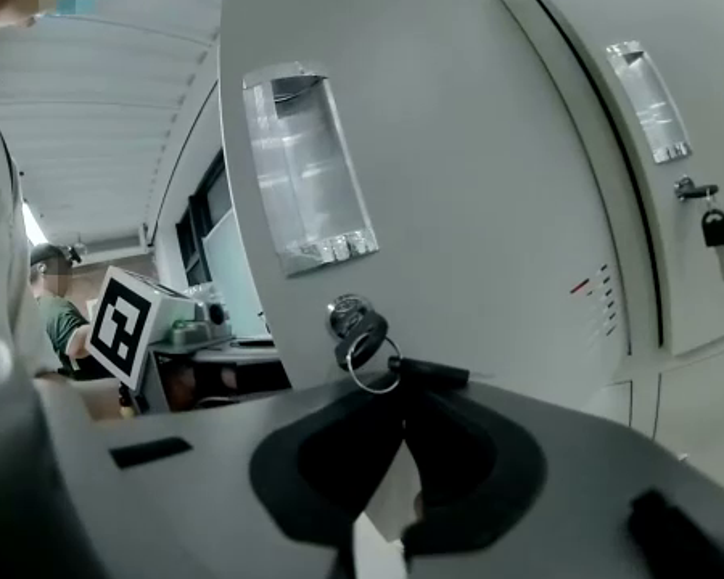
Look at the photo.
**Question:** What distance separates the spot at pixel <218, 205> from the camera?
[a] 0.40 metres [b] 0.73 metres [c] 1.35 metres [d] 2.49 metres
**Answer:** [d]

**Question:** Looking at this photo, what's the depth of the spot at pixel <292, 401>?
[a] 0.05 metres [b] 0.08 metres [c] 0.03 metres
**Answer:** [b]

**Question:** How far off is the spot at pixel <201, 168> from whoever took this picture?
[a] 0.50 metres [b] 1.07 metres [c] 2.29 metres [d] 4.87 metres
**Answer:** [c]

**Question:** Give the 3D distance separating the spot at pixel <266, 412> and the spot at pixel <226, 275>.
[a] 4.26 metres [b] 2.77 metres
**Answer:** [b]

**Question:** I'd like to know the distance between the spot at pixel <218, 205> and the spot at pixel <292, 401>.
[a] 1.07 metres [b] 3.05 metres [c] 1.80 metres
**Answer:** [b]

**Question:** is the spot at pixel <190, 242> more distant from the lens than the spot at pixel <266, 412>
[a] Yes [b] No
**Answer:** [a]

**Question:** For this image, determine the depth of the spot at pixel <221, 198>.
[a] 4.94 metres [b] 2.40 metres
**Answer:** [b]

